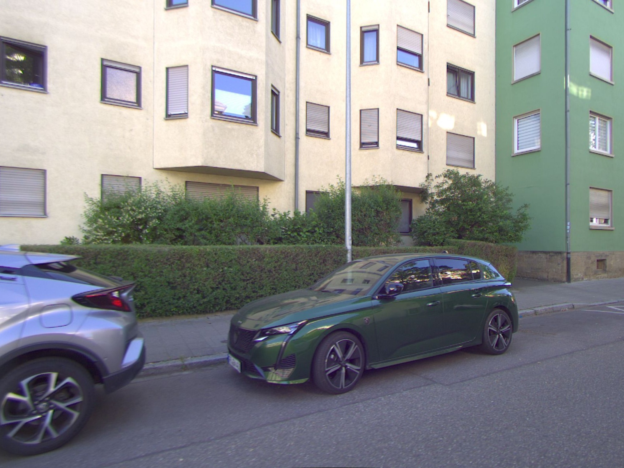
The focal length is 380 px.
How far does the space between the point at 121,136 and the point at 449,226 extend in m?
9.52

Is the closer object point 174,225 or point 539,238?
point 174,225

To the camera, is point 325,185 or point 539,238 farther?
point 539,238

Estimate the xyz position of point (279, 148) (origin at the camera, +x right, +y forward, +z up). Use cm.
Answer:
(-97, 1164, 248)

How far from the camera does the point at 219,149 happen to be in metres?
9.94

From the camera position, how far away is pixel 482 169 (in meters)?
16.2

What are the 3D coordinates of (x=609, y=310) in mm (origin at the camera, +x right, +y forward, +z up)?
(7132, 8721, -1758)

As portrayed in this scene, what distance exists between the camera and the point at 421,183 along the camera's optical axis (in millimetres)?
13050

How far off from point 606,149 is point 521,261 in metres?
6.15

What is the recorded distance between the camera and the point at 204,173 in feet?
35.5

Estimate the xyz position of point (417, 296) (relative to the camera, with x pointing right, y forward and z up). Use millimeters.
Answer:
(1316, 4724, -749)

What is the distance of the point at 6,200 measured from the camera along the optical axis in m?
8.87

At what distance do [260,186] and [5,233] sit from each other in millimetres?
5968

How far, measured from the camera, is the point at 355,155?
42.2 ft

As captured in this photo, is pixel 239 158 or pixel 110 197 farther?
pixel 239 158

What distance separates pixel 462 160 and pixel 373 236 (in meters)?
7.10

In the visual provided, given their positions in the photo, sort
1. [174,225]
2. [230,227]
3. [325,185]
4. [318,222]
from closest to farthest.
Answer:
[174,225] → [230,227] → [318,222] → [325,185]

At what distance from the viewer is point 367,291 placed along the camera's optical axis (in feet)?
14.8

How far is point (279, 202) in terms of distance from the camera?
1183cm

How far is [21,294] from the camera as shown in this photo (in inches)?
122

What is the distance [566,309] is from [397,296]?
6.99 meters

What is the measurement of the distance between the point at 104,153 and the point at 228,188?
10.1ft

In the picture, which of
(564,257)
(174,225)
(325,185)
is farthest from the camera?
(564,257)
